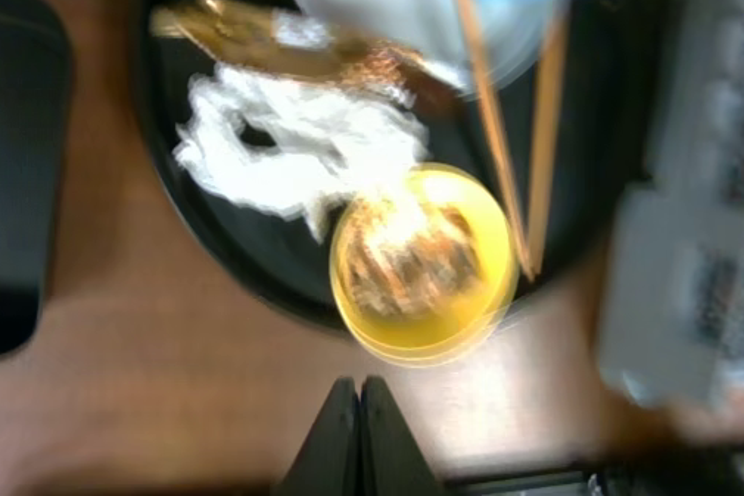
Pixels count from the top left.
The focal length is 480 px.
- the round black tray located at <264, 246> left-right relation to gripper: left
- required lateral move for the yellow bowl located at <427, 336>: right
- the yellow bowl located at <427, 336> offset from the gripper tips along pointing direction (centimetres): 18.8
- fingertip plane to the round black tray located at <264, 246> (centimetres): 19.9
